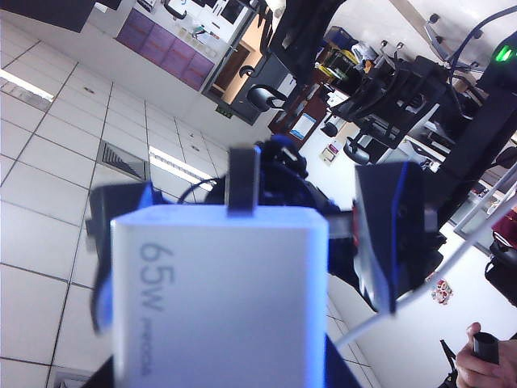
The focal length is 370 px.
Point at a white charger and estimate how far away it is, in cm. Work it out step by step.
Position in the image: (219, 300)
Endpoints: (114, 296), (325, 296)
Span in pixels = 325 - 114 = 211 px
Actual span ≈ 4.1 cm
Depth = focal length · actual span / span in pixels = 370 · 4.1 / 211 = 7.2 cm
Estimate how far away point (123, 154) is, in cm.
419.1
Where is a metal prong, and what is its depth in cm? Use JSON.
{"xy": [243, 182], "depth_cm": 8.3}
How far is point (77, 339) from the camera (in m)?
2.086
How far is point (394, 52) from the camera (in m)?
3.866
